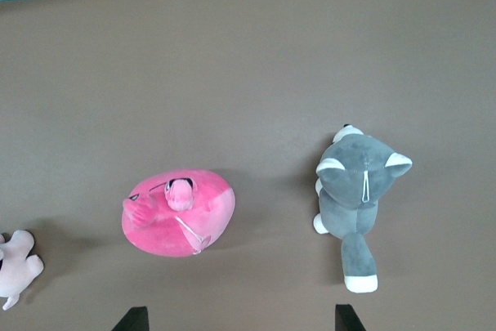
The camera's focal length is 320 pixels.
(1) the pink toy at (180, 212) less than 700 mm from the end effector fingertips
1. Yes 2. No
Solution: 1
